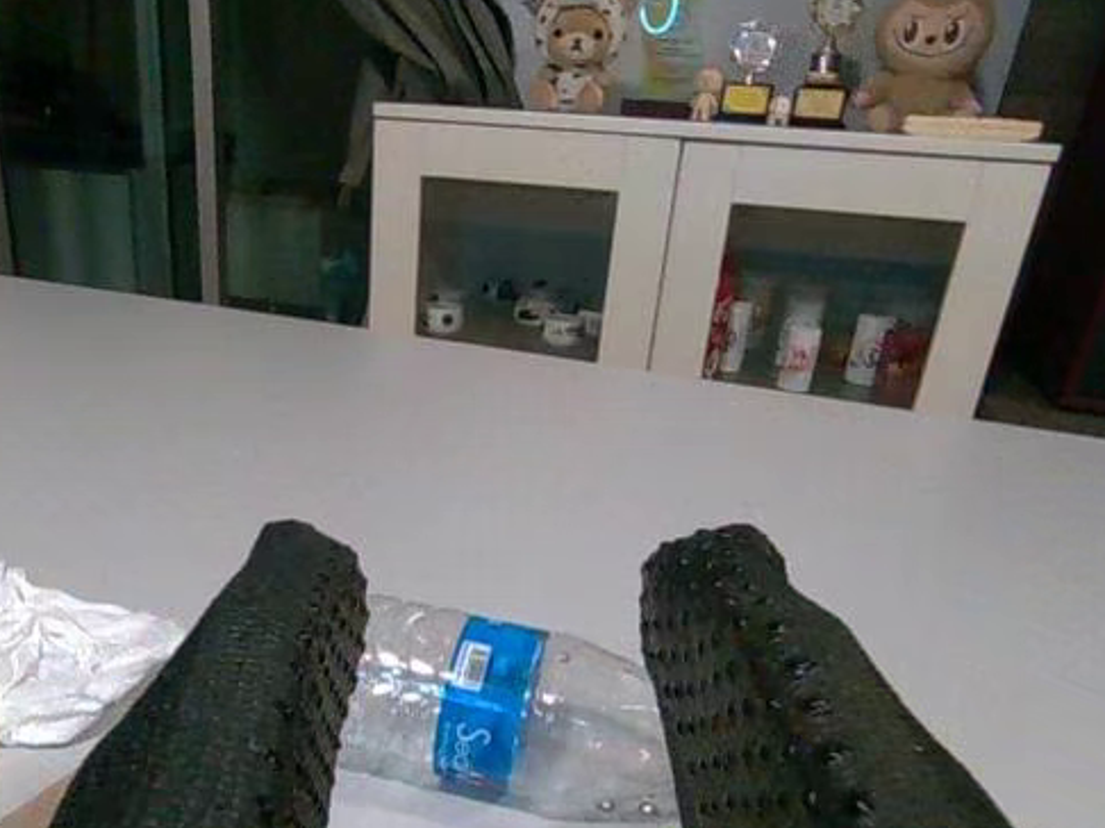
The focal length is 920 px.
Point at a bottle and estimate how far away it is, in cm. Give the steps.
Pixel: (517, 715)
Endpoints: (501, 802), (538, 631)
Size in pixels = sqrt((538 - 501)**2 + (802 - 631)**2) = 175 px
Actual size ~ 5.0 cm
Depth = focal length * actual size / size in pixels = 920 * 5.0 / 175 = 26.3 cm
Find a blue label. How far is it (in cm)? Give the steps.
Pixel: (496, 656)
Endpoints: (468, 786), (504, 624)
Size in pixels = sqrt((504 - 468)**2 + (786 - 624)**2) = 166 px
Actual size ~ 4.8 cm
Depth = focal length * actual size / size in pixels = 920 * 4.8 / 166 = 26.6 cm
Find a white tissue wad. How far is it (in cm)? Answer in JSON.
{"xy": [26, 663], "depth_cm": 29.8}
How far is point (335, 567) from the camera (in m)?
0.09
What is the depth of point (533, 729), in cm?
25.9
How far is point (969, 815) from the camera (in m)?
0.06
